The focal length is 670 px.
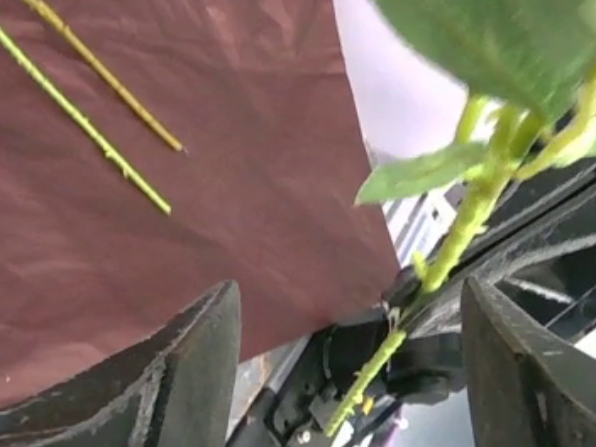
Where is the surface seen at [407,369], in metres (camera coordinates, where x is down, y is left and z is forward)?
(0.110, -0.083, 0.496)

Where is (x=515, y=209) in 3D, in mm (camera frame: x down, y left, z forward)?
(-5, -70, 208)

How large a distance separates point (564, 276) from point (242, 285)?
1.120 ft

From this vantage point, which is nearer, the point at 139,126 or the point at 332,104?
the point at 139,126

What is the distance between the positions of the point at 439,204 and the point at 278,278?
0.34m

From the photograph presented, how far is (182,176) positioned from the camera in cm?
52.7

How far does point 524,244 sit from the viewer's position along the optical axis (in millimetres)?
202

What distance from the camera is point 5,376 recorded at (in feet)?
1.25

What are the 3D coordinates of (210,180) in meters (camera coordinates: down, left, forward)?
(-0.035, 0.070, 0.548)

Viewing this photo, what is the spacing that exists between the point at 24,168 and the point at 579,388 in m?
0.40

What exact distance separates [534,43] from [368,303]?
576 millimetres

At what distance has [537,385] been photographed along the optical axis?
0.09 meters

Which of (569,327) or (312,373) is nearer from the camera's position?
(569,327)

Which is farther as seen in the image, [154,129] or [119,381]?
[154,129]

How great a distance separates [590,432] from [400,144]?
76.1 cm

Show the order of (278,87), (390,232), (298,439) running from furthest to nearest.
1. (390,232)
2. (278,87)
3. (298,439)

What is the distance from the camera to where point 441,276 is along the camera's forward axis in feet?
0.61

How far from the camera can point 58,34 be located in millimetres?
468

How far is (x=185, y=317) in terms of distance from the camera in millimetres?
121

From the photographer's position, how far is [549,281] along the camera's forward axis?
0.23 m

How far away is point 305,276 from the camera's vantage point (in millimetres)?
607

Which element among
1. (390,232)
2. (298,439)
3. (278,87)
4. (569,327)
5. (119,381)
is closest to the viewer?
(119,381)

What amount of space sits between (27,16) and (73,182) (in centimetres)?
11.5
